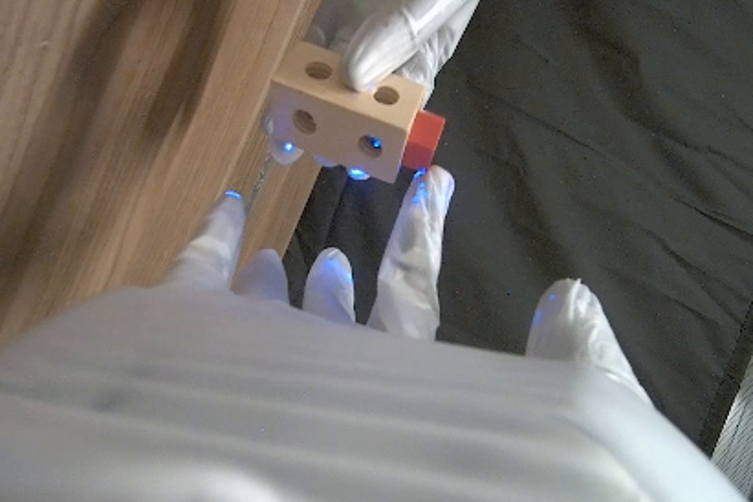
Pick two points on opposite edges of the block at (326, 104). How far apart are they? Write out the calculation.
True size ≈ 5.9 cm
Endpoints: (272, 84), (409, 135)
Size in the image = √((409 − 272)² + (135 − 84)²) = 146 px
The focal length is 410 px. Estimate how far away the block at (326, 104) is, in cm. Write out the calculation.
Depth = focal length × true size / size in the image = 410 × 5.9 / 146 = 16.6 cm
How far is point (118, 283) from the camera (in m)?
0.301
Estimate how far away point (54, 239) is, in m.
0.228
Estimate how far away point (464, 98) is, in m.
0.741
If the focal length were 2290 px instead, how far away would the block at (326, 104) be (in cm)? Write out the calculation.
Depth = focal length × true size / size in the image = 2290 × 5.9 / 146 = 92.5 cm
